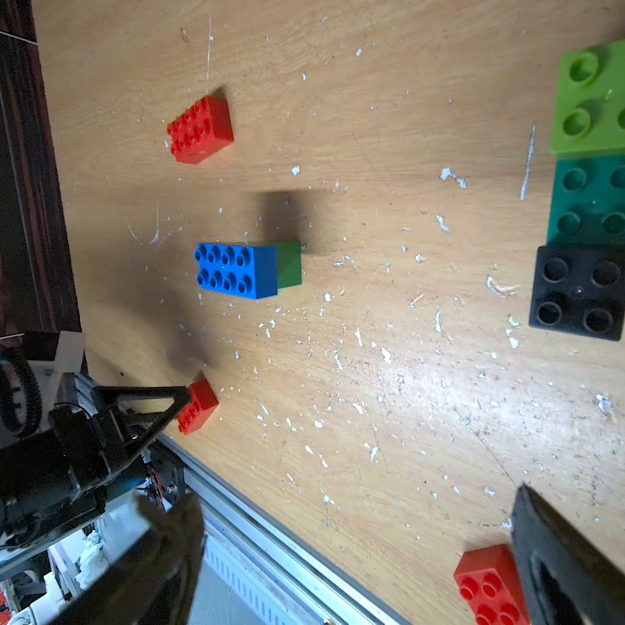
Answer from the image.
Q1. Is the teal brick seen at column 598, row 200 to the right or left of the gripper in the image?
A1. right

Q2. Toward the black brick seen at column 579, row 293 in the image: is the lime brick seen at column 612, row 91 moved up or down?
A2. down

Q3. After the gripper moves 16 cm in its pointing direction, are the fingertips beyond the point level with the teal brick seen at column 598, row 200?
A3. yes

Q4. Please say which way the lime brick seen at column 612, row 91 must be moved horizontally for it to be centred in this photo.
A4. left

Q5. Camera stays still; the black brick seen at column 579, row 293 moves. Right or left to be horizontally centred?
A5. left

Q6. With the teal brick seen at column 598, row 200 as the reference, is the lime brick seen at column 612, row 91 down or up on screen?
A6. up

